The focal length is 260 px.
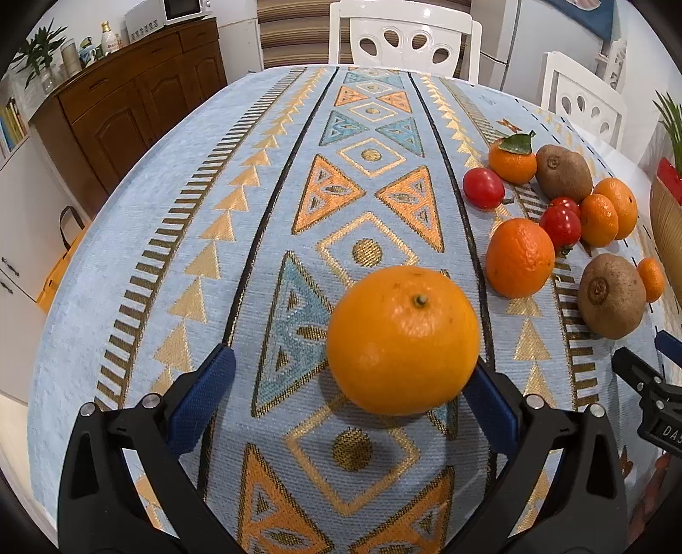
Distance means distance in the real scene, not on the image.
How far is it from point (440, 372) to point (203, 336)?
0.110m

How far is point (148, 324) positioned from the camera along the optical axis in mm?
120

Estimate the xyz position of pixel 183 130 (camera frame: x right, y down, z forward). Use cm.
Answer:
(-20.0, -18.2, 25.6)

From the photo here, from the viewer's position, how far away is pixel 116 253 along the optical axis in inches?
5.86

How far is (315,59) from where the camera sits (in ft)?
4.205

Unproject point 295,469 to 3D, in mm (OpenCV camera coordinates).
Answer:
(-19, 82, 86)

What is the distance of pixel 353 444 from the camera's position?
0.305ft

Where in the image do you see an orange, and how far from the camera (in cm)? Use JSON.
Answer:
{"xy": [403, 339], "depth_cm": 7.1}

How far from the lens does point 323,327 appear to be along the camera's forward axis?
123 millimetres

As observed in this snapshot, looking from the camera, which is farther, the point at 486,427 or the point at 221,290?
the point at 221,290

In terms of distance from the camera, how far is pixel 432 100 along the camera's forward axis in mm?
287

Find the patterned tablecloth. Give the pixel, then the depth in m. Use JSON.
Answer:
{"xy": [213, 213], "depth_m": 0.166}

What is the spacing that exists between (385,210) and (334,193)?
0.037 m

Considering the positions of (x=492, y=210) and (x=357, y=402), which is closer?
(x=357, y=402)

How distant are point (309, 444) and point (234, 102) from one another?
0.396 m

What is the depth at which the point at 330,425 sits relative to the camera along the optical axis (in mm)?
98

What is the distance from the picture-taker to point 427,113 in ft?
0.846

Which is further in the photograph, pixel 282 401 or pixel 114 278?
pixel 114 278

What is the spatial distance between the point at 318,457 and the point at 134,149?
1.276 m
